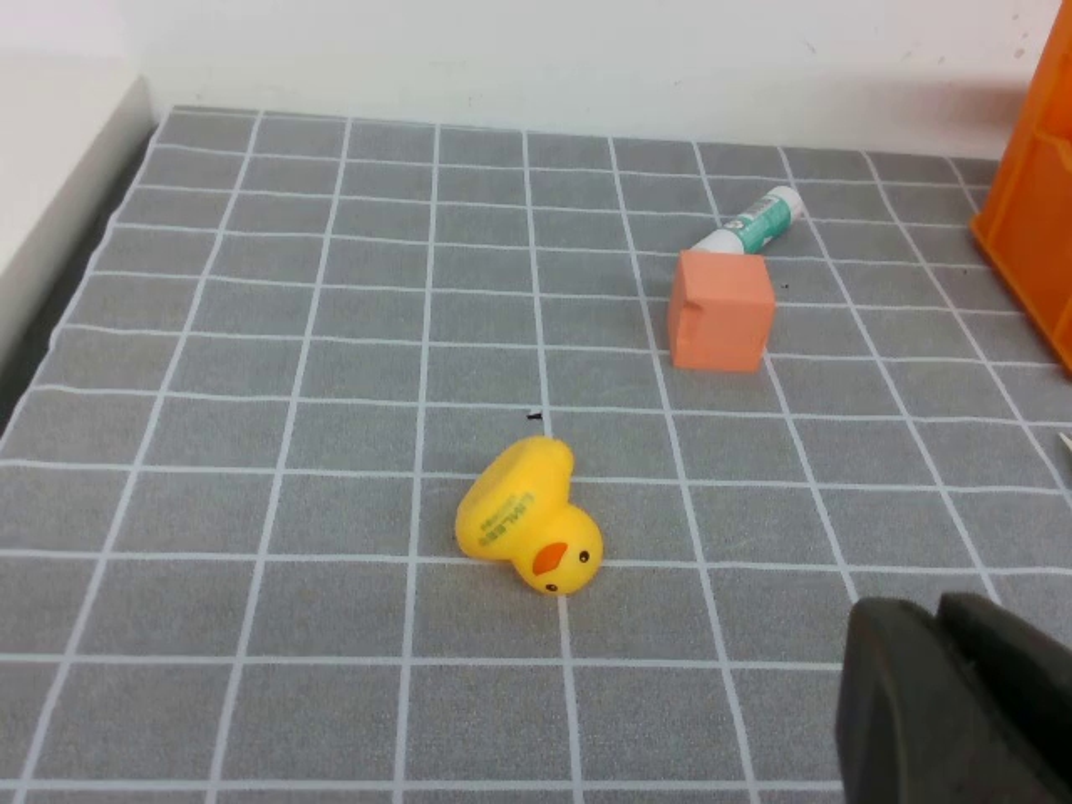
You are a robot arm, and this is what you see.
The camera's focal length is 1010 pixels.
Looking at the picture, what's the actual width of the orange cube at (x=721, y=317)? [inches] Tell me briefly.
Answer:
Edge to edge, the orange cube at (x=721, y=317) spans 1.7 inches.
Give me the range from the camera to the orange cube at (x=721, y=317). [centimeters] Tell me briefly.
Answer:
In camera coordinates, the orange cube at (x=721, y=317) has a depth of 41.5 centimeters.
